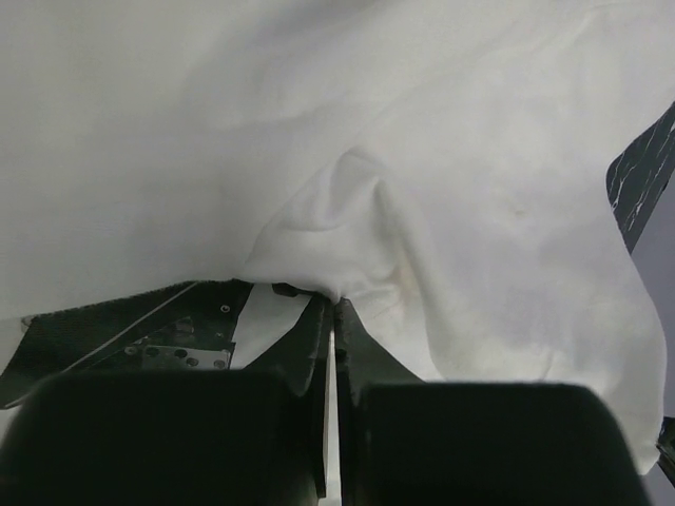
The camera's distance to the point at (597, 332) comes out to 18.3 cm.
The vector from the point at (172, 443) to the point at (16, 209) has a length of 7.9 cm.
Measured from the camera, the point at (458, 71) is 13.9 cm away.
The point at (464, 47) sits 13.5 cm from the camera.
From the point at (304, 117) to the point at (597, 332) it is 16.1 cm.
